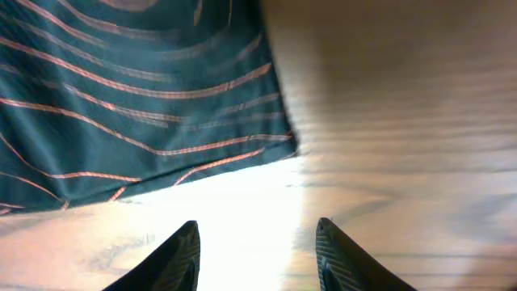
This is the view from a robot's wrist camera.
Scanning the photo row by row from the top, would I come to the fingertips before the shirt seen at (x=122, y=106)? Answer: No.
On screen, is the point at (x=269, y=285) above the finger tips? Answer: No.
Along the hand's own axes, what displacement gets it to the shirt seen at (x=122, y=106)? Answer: Left: 6.0 cm; up: 3.8 cm; forward: 4.1 cm.
